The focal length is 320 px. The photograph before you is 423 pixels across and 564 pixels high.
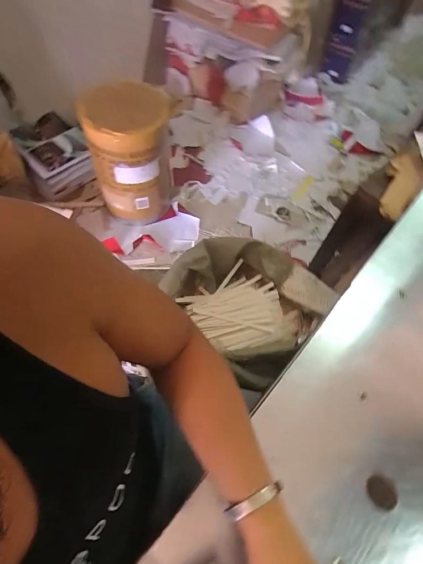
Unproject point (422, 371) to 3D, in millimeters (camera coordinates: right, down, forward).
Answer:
(527, 223, 787)

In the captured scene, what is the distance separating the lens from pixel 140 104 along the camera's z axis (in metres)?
1.23

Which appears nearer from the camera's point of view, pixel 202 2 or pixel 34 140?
pixel 34 140

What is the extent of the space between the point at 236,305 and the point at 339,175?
136.9 cm

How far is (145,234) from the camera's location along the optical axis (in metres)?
1.55

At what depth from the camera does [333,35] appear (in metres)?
1.88

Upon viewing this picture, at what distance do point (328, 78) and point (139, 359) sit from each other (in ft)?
7.81

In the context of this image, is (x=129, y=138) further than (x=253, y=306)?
Yes

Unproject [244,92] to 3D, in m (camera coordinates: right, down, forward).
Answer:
(0.198, -1.109, 1.842)

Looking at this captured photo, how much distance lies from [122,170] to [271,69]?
3.560 ft

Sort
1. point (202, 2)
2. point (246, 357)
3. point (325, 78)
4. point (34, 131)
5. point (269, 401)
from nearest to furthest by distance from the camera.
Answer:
point (246, 357), point (269, 401), point (34, 131), point (202, 2), point (325, 78)

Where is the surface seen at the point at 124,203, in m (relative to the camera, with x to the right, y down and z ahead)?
(-0.394, -0.354, 1.431)

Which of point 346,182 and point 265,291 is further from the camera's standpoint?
point 346,182

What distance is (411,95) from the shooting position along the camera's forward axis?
7.212ft

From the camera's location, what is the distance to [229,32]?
5.250 ft

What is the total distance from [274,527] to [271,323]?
547 mm

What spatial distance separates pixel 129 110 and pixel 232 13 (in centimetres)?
79.9

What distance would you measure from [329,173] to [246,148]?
50.9 cm

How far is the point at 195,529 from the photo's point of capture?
40.0 centimetres

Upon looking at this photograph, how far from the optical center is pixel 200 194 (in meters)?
1.69

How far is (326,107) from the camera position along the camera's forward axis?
203.7 cm

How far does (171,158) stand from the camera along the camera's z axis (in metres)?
1.77

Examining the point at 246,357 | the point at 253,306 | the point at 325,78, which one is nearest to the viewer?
the point at 246,357
